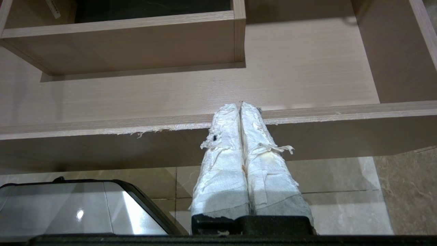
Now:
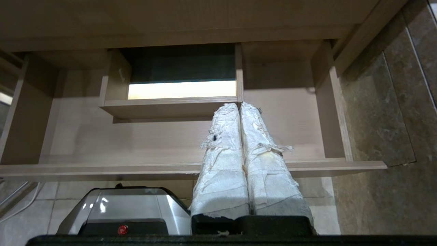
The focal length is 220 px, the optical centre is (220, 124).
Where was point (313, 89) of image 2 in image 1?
[354, 19]
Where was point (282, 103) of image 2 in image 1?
[305, 41]
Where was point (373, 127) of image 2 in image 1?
out of view
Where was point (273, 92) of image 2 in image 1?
[291, 28]
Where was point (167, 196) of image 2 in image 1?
[123, 193]
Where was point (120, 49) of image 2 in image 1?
out of view
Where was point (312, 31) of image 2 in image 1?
out of view
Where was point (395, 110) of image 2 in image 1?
out of view
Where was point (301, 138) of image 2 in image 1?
[342, 93]
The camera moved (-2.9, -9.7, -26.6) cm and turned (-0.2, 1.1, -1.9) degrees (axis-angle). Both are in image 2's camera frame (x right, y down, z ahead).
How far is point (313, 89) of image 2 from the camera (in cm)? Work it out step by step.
Match in image 1: (354, 19)
Lens distortion: small
With the camera's turn undone = (354, 19) rotated by (0.2, -1.1, 1.9) degrees = (352, 24)
Shift in y = 24 - 89 = -65 px
Pixels from centre = 24 - 124 = -100 px
Depth = (focal length × move down - pixels from centre × move ahead) / shift = (220 × (-9.7) - (-100) × (-26.6)) / (-65) = (-2134 - 2660) / (-65) = -4794 / (-65) = 73.8 cm
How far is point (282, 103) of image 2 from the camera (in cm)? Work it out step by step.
Match in image 1: (305, 41)
Lens distortion: small
With the camera's turn undone = (305, 41) rotated by (0.2, -1.1, 1.9) degrees = (303, 44)
Shift in y = 44 - 103 = -59 px
Pixels from centre = 44 - 124 = -80 px
Depth = (focal length × move down - pixels from centre × move ahead) / shift = (220 × (-9.7) - (-80) × (-26.6)) / (-59) = (-2134 - 2128) / (-59) = -4262 / (-59) = 72.2 cm
